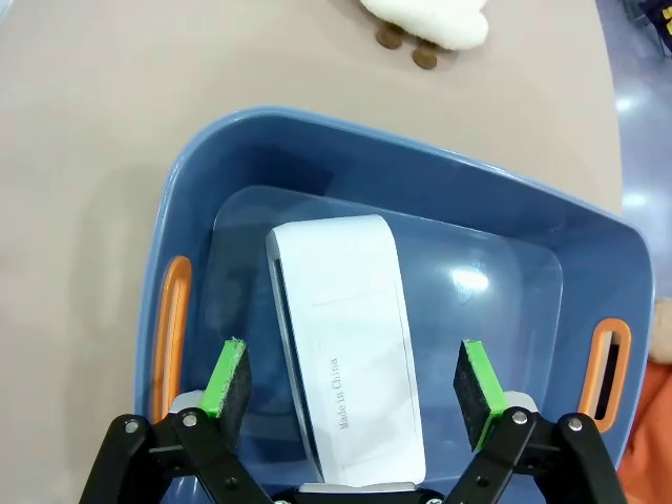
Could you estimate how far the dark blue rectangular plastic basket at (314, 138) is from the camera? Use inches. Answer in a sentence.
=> The camera is separated from the dark blue rectangular plastic basket at (314, 138) by 5.8 in.
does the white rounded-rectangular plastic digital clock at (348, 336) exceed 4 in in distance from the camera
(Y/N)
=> Y
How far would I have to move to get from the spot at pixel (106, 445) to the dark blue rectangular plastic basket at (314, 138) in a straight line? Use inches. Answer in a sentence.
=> The dark blue rectangular plastic basket at (314, 138) lies at a distance from the spot at pixel (106, 445) of about 5.1 in.
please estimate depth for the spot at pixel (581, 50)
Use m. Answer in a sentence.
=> From the viewpoint of this photo, the spot at pixel (581, 50) is 0.306 m away.
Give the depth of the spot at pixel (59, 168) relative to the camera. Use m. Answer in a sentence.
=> The distance from the camera to the spot at pixel (59, 168) is 0.191 m.
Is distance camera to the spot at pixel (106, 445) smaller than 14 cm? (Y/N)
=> Y
